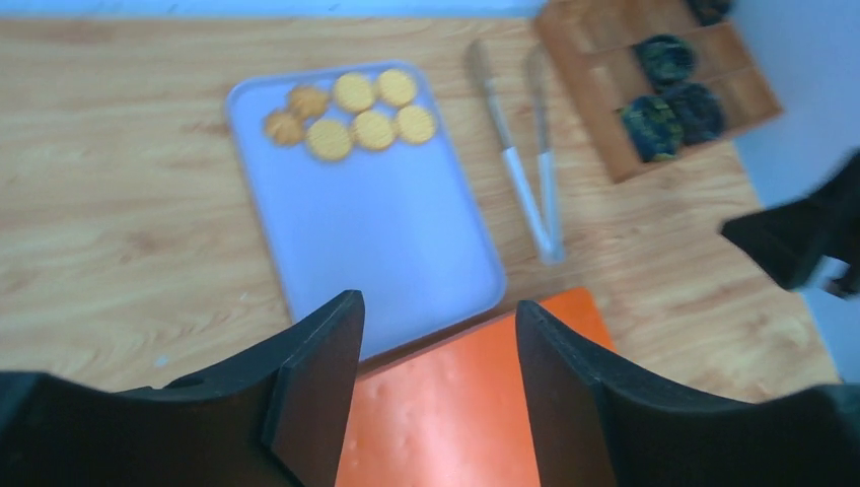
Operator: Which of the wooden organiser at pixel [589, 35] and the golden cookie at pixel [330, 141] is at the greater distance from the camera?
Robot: the wooden organiser
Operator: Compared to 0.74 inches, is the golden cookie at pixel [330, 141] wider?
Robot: yep
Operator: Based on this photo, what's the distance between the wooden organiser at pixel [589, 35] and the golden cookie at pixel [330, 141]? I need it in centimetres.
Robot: approximately 43.3 centimetres
